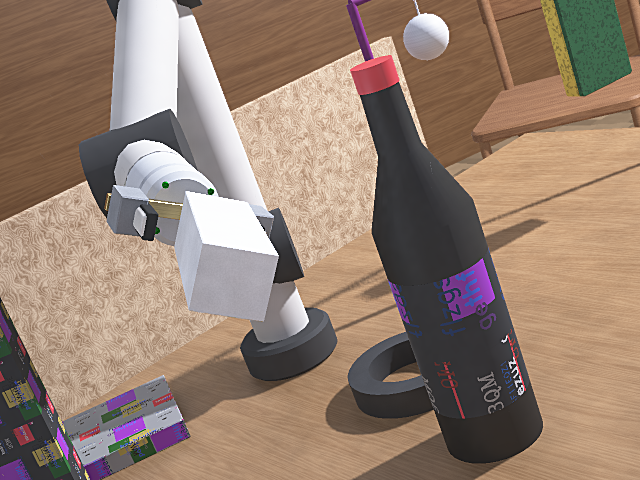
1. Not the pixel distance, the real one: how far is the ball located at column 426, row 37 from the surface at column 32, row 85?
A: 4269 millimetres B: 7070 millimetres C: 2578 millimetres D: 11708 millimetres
C
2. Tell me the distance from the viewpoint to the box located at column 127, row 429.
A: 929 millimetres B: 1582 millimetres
A
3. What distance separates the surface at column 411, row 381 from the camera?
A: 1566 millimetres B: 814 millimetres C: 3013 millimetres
B
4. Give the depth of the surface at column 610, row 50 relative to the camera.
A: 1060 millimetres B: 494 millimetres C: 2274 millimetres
A
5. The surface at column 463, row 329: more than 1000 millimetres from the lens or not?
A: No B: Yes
A
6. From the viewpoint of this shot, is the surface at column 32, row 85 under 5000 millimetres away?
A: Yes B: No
A
